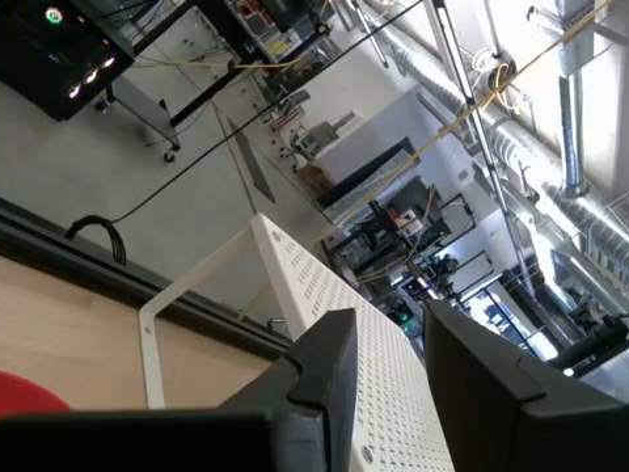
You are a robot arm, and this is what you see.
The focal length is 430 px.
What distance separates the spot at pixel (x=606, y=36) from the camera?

Roughly 7.1 feet

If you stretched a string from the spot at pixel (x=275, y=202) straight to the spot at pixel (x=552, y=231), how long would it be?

Roughly 8.1 feet

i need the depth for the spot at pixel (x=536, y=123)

Roughly 10.9 feet

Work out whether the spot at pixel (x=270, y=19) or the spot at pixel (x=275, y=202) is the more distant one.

The spot at pixel (x=275, y=202)

